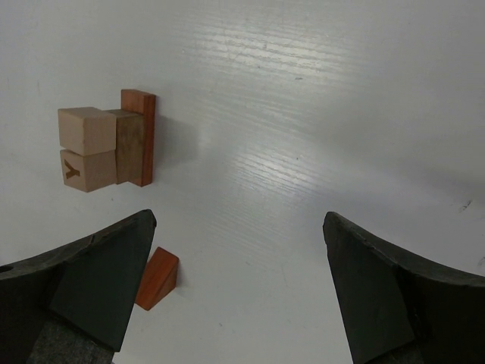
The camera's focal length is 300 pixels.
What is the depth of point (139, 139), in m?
0.268
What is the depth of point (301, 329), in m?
0.267
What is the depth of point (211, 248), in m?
0.290
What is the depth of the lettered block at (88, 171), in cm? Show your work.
Real size ≈ 2.9 cm
Edge pixels: (88, 155), (88, 191)
Size in the image = 191 - 155 = 36 px
Depth = focal length * real size / size in the image = 300 * 2.9 / 36 = 24.2 cm
